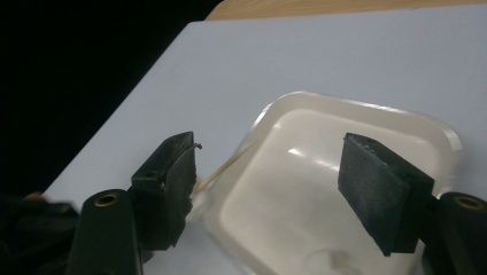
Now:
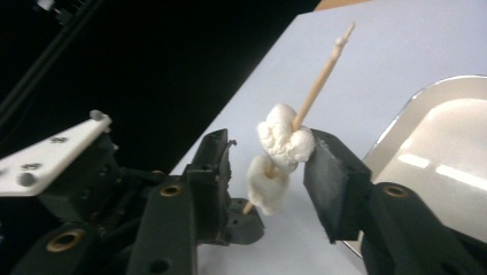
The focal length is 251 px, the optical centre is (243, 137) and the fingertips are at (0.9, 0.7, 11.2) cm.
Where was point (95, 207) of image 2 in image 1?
out of view
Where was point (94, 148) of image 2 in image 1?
out of view
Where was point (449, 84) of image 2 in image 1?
[290, 97]
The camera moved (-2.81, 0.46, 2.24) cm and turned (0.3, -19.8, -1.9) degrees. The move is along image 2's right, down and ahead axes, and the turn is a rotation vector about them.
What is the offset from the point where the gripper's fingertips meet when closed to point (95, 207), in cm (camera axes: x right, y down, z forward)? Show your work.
Match in image 1: out of view, so can't triangulate
Depth ≈ 16.4 cm
Right of the camera = (x - centre x) × depth / focal length = (95 - 243) × 16.4 / 251 = -9.7 cm
Down from the camera = (y - centre y) × depth / focal length = (207 - 137) × 16.4 / 251 = 4.6 cm
Offset = (right, down, depth) - fingertips = (-9.7, 4.6, 16.4) - (0.9, 0.7, 11.2) = (-10.6, 3.9, 5.2) cm
Would the fingertips close on that exact spot? no
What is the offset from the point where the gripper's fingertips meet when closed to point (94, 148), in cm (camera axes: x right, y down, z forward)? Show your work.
Match in image 1: out of view, so can't triangulate
Depth ≈ 16.2 cm
Right of the camera = (x - centre x) × depth / focal length = (94 - 243) × 16.2 / 251 = -9.6 cm
Down from the camera = (y - centre y) × depth / focal length = (148 - 137) × 16.2 / 251 = 0.7 cm
Offset = (right, down, depth) - fingertips = (-9.6, 0.7, 16.2) - (0.9, 0.7, 11.2) = (-10.5, 0.0, 5.0) cm
Would the fingertips close on that exact spot? no
